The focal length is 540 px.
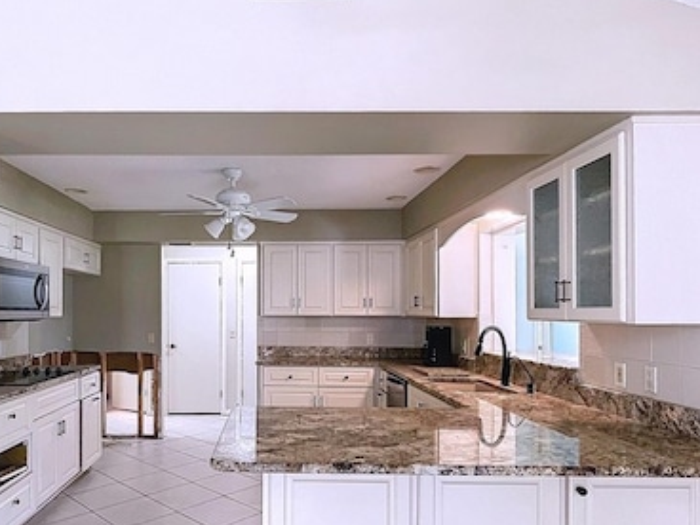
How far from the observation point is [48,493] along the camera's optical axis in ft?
10.8

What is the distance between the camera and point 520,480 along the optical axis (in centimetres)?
199

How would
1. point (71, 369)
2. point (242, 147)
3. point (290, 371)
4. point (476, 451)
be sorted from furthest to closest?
point (290, 371)
point (71, 369)
point (242, 147)
point (476, 451)

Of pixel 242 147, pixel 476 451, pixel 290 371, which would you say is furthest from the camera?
pixel 290 371

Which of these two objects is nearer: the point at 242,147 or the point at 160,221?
the point at 242,147

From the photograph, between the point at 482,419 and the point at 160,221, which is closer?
the point at 482,419

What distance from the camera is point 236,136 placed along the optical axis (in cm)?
219

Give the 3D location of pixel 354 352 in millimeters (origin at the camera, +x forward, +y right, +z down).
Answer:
(5640, 14, 960)

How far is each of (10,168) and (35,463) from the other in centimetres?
205

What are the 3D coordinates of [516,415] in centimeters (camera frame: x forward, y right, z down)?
(258, 75, 72)

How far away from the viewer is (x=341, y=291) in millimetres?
5495

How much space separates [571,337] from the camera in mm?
3404

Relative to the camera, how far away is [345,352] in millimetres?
5641

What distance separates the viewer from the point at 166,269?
270 inches

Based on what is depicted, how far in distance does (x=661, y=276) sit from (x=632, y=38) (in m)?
0.86

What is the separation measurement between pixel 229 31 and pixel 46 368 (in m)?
3.52

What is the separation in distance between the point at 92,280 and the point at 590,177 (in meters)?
5.24

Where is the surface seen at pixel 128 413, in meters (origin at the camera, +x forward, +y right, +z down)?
(6.54, -2.89, 1.97)

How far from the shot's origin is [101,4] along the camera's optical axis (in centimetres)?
188

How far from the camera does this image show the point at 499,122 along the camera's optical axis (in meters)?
2.20

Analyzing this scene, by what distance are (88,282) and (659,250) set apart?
5498mm

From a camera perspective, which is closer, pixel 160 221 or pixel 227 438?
pixel 227 438

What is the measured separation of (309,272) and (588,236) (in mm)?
3382
